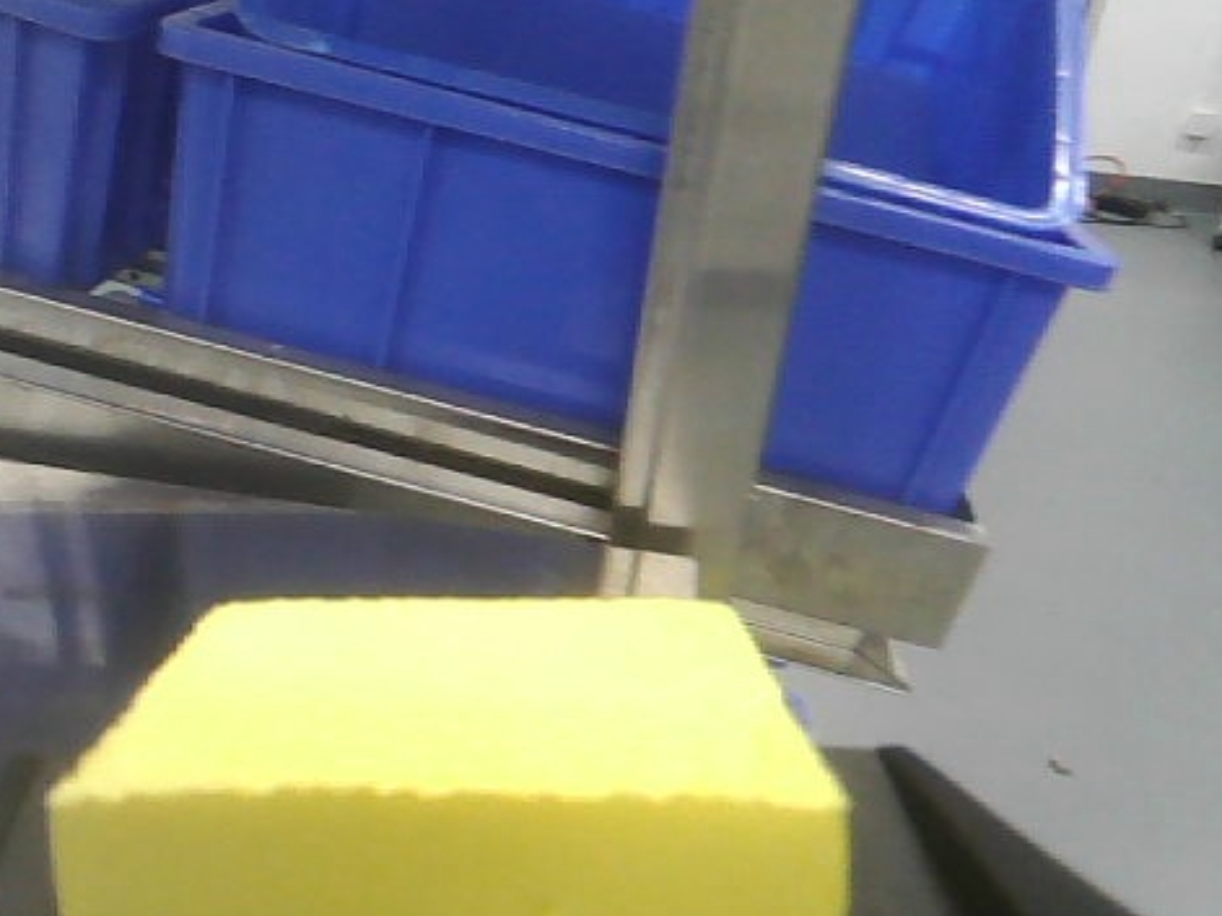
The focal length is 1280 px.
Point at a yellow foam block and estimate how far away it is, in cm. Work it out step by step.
Position in the image: (426, 875)
Endpoints: (58, 877), (847, 877)
Size in the image = 847 - 58 = 789 px
Real size ≈ 4.9 cm
Distance from the camera = focal length · real size / size in the image = 1280 · 4.9 / 789 = 7.9 cm
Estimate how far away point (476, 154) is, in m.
0.64
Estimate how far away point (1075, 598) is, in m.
2.21
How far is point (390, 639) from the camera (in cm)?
10.2
